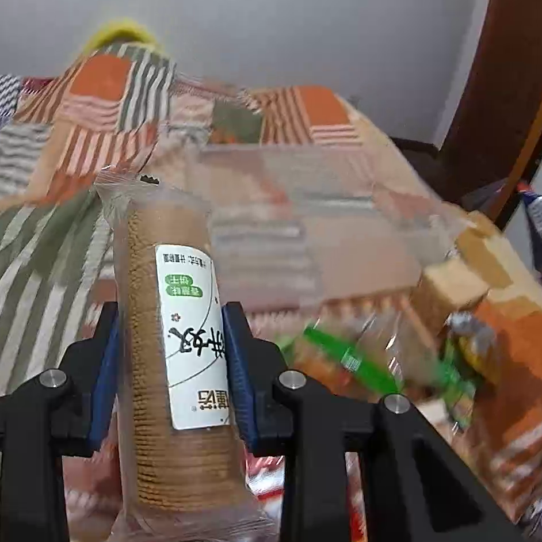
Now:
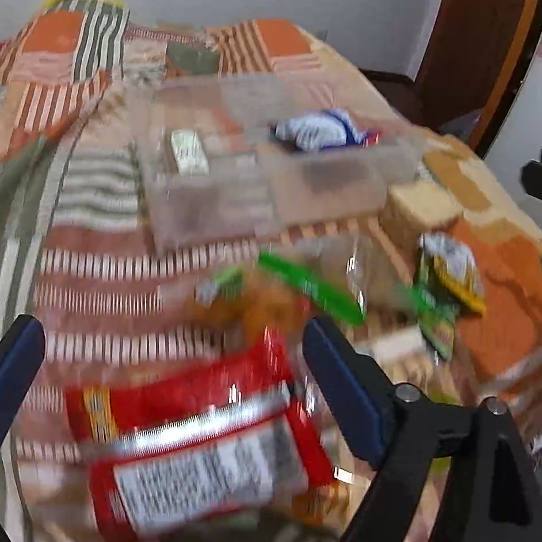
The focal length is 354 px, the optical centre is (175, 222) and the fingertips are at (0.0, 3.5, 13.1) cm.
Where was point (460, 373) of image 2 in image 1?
[475, 442]
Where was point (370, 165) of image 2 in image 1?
[406, 244]
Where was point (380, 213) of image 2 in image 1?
[412, 291]
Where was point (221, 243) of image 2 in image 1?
[266, 313]
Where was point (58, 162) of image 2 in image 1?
[107, 214]
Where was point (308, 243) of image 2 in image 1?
[352, 319]
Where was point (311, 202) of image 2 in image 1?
[351, 278]
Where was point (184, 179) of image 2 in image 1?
[230, 245]
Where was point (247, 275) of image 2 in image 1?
[293, 346]
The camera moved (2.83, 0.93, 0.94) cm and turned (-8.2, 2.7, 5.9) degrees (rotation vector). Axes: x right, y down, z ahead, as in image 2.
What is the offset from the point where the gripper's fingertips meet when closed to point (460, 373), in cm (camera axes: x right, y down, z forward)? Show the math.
Same point in image 1: (475, 442)
Lens distortion: too large to triangulate
Estimated depth: about 17.1 cm
Right of the camera: about 20.1 cm
Down from the camera: about 10.6 cm
From the fingertips = (right, down, depth) - fingertips = (20.1, 10.6, 17.1) - (0.0, 3.5, 13.1) = (20.1, 7.1, 4.0) cm
Would the fingertips close on that exact spot? no
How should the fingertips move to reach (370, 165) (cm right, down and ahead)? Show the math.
Same point in image 1: (406, 244)
Lens distortion: too large to triangulate
Estimated depth: about 25.4 cm
Right of the camera: about 15.9 cm
Down from the camera: about -4.6 cm
From the fingertips = (right, down, depth) - fingertips = (15.9, -4.6, 25.4) - (0.0, 3.5, 13.1) = (15.9, -8.1, 12.3) cm
Would the fingertips close on that exact spot? no
